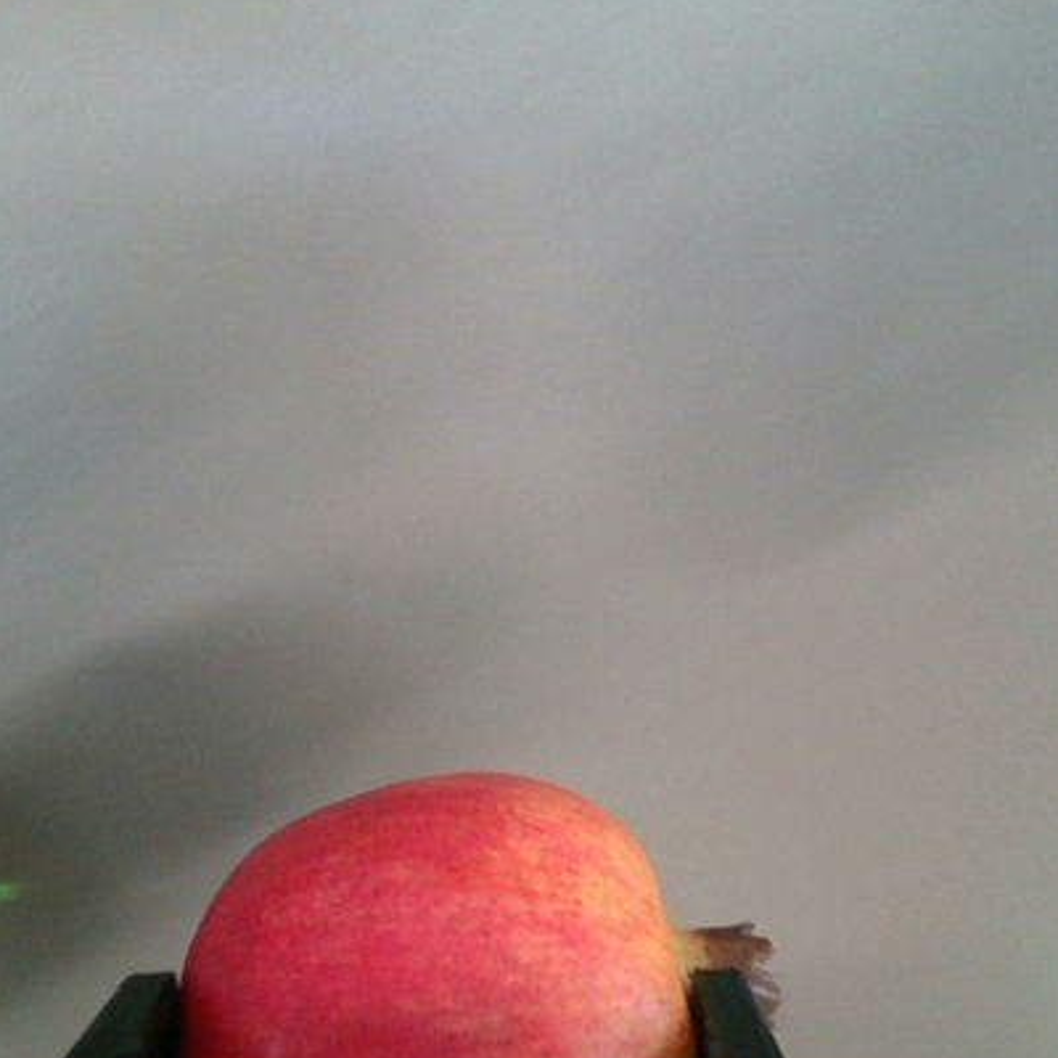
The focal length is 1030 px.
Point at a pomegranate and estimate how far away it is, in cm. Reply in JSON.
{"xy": [440, 1051], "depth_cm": 12.2}
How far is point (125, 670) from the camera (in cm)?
31.6
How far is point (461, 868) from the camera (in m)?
0.13
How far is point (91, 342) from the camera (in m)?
0.27
